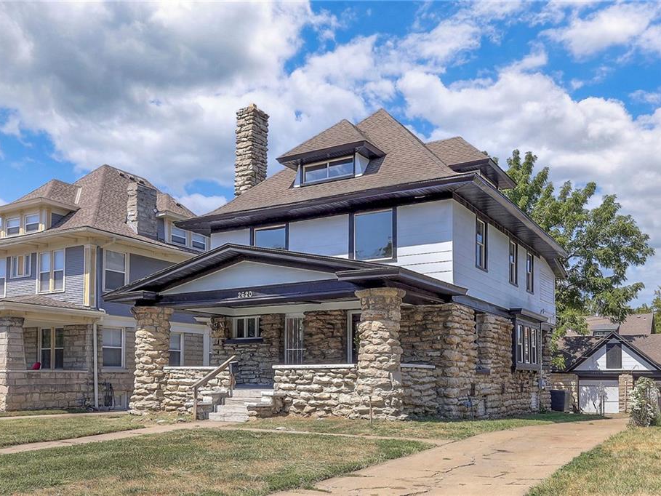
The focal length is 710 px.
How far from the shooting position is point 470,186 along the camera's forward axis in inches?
684

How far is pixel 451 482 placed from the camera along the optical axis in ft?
27.9

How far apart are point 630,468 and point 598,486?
5.36 ft

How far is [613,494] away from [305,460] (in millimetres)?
4066

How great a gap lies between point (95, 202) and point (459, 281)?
51.2 feet

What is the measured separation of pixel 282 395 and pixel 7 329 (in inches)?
411

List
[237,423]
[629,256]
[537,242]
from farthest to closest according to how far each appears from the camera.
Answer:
[629,256], [537,242], [237,423]

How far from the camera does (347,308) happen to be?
64.1 ft

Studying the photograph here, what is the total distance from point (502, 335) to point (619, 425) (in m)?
4.37

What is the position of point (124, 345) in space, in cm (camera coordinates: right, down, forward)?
(-755, 356, 2607)

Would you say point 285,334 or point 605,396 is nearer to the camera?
point 285,334

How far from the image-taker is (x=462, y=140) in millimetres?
23029

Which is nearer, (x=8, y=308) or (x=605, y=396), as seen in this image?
(x=8, y=308)

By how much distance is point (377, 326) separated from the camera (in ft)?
51.0

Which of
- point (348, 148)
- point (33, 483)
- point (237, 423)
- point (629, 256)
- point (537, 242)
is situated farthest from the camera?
point (629, 256)

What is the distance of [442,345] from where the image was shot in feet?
57.6

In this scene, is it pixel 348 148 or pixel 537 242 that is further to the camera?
pixel 537 242

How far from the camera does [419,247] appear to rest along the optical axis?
17.9 metres

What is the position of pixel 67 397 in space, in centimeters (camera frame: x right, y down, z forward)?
(-861, 488, 2322)

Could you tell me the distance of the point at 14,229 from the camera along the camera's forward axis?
27.6 m

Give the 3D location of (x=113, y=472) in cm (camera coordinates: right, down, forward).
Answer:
(-271, 281, 888)

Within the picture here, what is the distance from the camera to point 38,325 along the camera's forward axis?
85.3 ft

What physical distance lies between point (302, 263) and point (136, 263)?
12174mm
